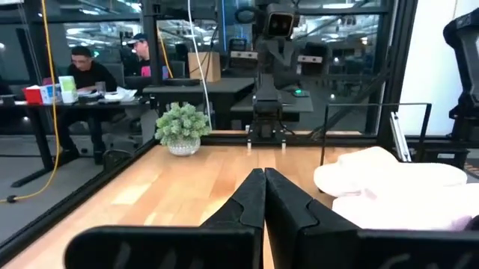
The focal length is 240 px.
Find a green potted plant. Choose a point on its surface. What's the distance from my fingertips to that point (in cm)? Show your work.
Where the fingertips would meet: at (264, 179), depth ≈ 11.0 cm
Green potted plant: at (182, 124), depth ≈ 64.4 cm
Ahead = object depth − fingertip depth = 64.4 − 11.0 = 53.4 cm
Right of the fingertips ≈ -16.8 cm
Down from the fingertips ≈ -5.2 cm
Distance = √(ahead² + right² + down²) = √(53.4² + (-16.8)² + (-5.2)²) = 56.2 cm
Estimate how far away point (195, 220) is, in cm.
41.8
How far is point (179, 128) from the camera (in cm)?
63.5
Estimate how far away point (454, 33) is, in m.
0.619
